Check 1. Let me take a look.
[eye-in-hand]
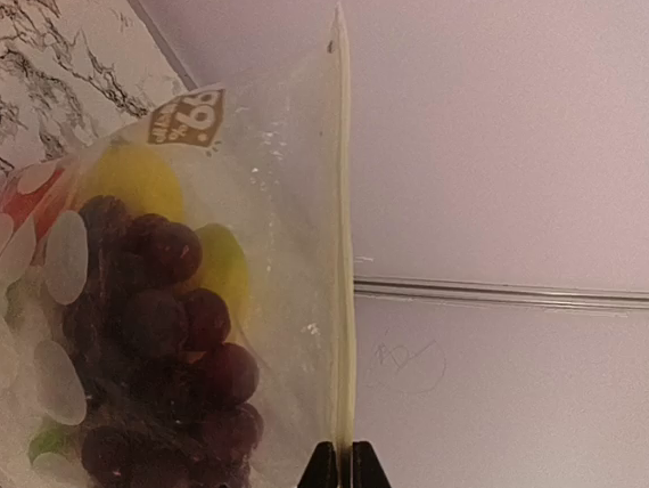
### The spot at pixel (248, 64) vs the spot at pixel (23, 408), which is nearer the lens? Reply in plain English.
From the camera's viewpoint, the closer of the spot at pixel (248, 64) and the spot at pixel (23, 408) is the spot at pixel (23, 408).

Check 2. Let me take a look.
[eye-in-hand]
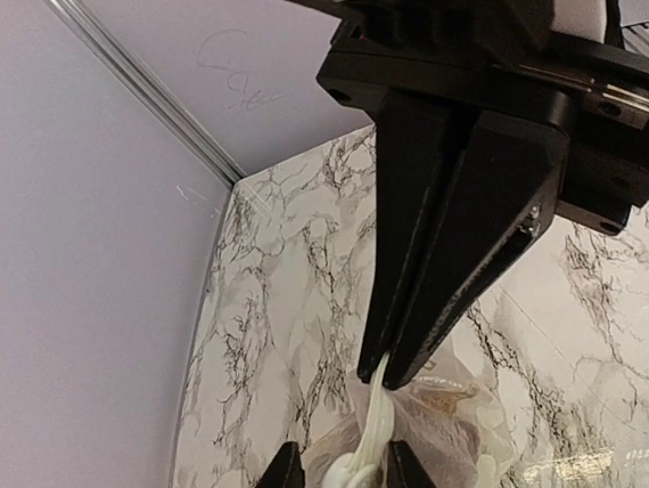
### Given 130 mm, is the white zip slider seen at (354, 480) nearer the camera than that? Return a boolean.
true

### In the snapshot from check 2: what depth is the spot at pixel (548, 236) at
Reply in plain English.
The spot at pixel (548, 236) is at a depth of 334 mm.

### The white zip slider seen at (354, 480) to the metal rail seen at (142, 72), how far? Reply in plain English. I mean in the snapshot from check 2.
From the white zip slider seen at (354, 480) to the metal rail seen at (142, 72) it is 673 mm.

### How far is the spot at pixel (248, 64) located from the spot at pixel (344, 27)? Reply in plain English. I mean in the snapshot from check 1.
Going straight from the spot at pixel (248, 64) to the spot at pixel (344, 27) covers 108 mm.

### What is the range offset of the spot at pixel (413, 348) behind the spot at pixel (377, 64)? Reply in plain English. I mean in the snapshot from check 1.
The additional distance from the camera to the spot at pixel (413, 348), beyond the spot at pixel (377, 64), is 394 mm.

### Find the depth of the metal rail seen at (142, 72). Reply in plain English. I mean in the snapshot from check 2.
The z-distance from the camera to the metal rail seen at (142, 72) is 562 mm.

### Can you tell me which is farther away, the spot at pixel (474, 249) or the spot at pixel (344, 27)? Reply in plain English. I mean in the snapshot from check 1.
In terms of distance to the camera, between the spot at pixel (474, 249) and the spot at pixel (344, 27) the larger belongs to the spot at pixel (474, 249).

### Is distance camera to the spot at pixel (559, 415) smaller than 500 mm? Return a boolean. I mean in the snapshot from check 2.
true

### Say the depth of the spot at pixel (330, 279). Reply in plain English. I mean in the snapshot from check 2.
The depth at the spot at pixel (330, 279) is 453 mm.

